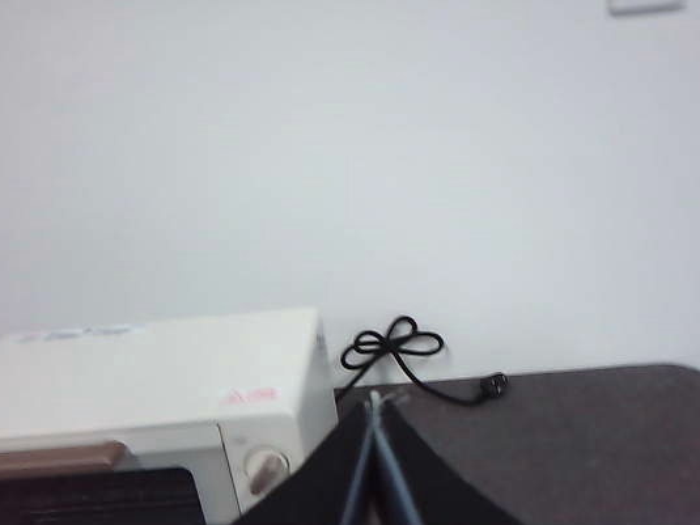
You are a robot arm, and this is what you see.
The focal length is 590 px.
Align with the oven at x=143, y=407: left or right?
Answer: Left.
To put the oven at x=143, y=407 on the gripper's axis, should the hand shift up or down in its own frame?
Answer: Down.
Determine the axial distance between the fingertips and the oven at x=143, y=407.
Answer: 31.8 cm.
